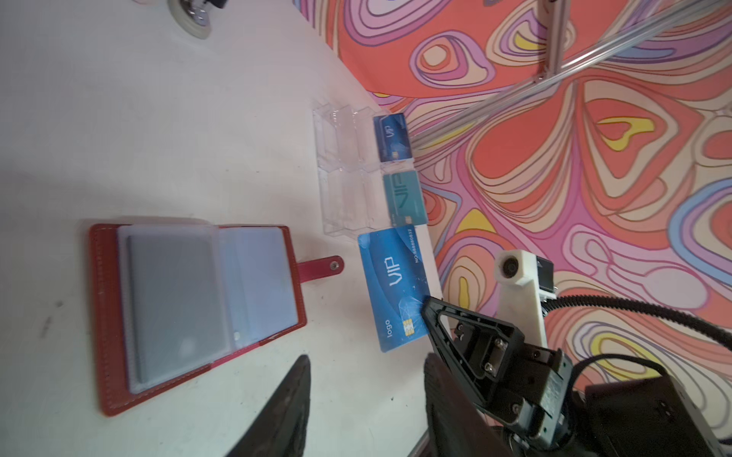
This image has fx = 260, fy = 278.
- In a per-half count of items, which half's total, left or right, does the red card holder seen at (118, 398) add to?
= left
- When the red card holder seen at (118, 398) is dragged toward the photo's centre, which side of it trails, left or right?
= left
